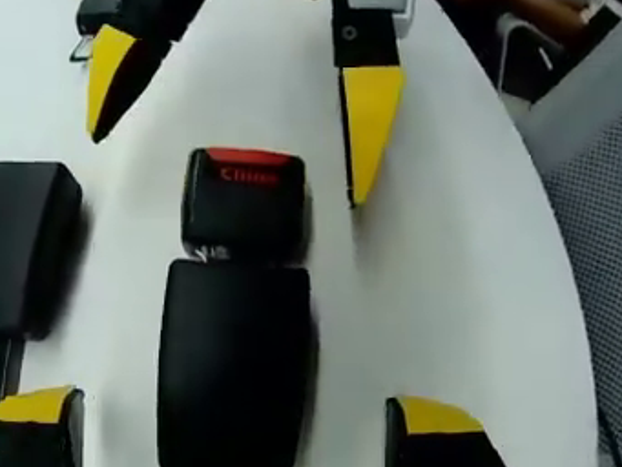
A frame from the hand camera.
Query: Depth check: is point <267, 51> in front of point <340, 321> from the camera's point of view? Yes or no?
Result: no
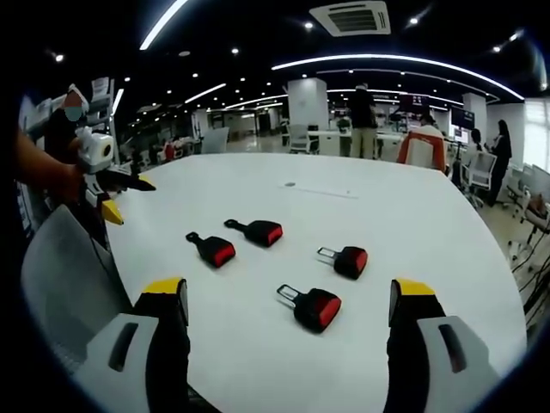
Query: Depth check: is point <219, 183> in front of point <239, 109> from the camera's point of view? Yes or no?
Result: yes
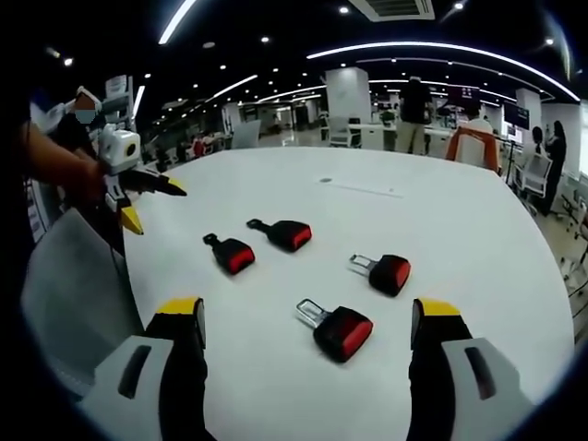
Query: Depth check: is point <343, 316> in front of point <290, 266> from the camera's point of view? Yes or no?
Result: yes
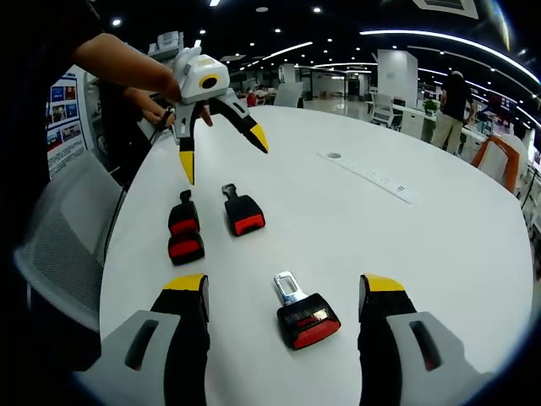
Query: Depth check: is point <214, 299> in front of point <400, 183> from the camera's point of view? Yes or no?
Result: yes
